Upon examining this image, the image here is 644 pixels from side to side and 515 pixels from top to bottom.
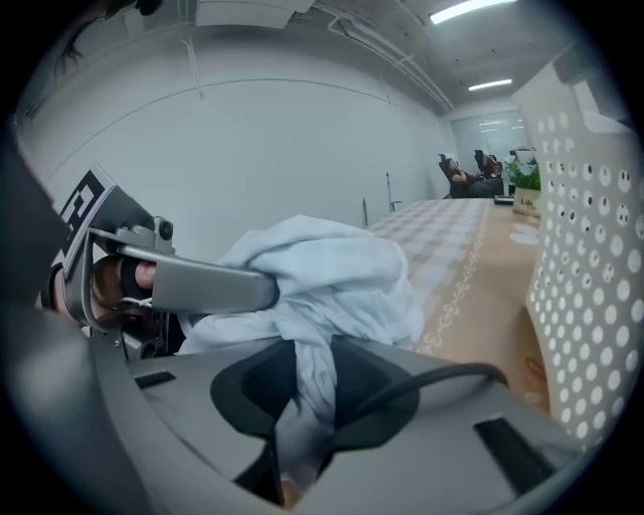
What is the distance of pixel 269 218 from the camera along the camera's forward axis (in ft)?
3.504

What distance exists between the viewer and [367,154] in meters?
1.481

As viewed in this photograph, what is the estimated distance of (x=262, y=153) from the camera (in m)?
0.943

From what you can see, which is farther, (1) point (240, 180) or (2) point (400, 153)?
(2) point (400, 153)

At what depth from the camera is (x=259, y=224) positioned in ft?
3.401

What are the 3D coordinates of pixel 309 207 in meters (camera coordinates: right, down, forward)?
(-0.106, -0.414, 1.227)

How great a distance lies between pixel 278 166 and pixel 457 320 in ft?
4.182

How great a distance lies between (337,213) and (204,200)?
1.081 metres

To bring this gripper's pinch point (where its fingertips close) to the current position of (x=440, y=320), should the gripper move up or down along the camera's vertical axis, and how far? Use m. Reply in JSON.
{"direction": "down", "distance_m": 0.031}

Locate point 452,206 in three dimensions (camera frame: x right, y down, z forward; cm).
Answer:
(52.8, -20.5, 48.6)

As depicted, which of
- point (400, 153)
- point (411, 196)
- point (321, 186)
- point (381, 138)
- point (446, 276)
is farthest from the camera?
point (411, 196)

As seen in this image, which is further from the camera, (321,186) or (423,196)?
(423,196)

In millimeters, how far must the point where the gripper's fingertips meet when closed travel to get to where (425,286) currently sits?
213

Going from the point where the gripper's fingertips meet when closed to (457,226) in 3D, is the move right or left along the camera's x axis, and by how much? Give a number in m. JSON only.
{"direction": "right", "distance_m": 0.394}

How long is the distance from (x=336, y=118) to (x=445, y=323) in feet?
5.949

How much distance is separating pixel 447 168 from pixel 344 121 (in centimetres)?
185.0

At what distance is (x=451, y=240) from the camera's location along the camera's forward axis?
0.299 metres

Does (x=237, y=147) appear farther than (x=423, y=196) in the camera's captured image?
No

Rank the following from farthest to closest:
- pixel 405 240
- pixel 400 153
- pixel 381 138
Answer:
pixel 400 153, pixel 381 138, pixel 405 240

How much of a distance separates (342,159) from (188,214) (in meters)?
1.372

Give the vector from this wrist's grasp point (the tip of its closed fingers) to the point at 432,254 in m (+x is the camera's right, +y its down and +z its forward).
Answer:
(0.243, -0.058, 0.177)

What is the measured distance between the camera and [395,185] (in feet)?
6.014

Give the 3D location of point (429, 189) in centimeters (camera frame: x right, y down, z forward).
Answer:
(211.1, -133.6, 247.7)

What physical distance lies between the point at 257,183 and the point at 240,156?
0.231 metres

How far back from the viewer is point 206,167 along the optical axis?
769 mm

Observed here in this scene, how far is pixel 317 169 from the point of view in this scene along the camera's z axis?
47.37 inches

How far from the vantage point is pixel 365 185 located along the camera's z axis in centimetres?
153.2
